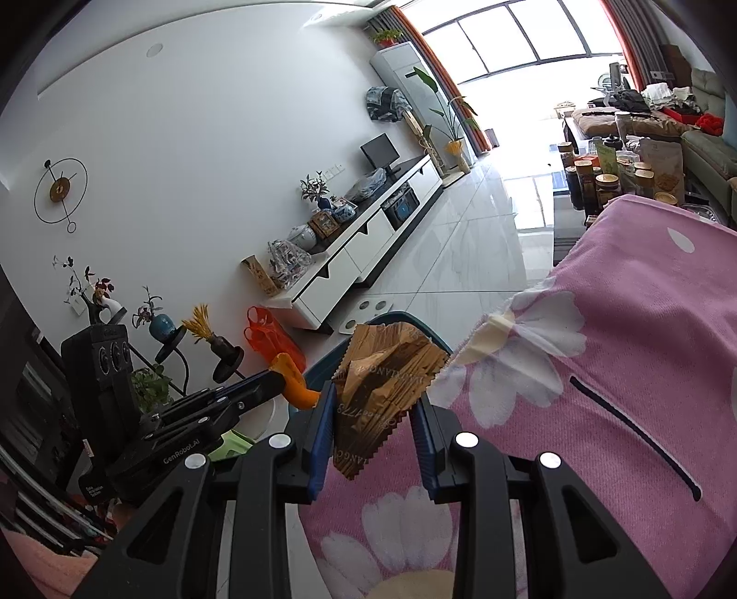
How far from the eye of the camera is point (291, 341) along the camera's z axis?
1601 millimetres

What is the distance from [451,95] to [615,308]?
346.0 cm

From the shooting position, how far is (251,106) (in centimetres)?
150.2

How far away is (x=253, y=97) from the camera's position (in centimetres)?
149.6

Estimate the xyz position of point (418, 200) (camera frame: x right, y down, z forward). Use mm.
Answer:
(402, -1006, 2220)

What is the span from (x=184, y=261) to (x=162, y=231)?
241mm

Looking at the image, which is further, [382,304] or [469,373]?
[382,304]

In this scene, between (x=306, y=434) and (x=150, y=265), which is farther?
(x=150, y=265)

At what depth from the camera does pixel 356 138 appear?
2188 millimetres

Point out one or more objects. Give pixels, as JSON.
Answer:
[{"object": "pink floral blanket", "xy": [622, 369]}]

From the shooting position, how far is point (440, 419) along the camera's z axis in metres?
0.088

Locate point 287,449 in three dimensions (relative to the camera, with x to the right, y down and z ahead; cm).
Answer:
(-2.4, 3.7, 7.2)

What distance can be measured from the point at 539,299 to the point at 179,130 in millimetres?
2090

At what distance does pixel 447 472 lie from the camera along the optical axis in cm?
6.7

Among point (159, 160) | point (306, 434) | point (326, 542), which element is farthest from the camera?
point (159, 160)

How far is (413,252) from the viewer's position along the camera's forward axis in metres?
1.948

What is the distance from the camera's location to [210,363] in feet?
4.789

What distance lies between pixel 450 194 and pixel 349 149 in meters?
1.024
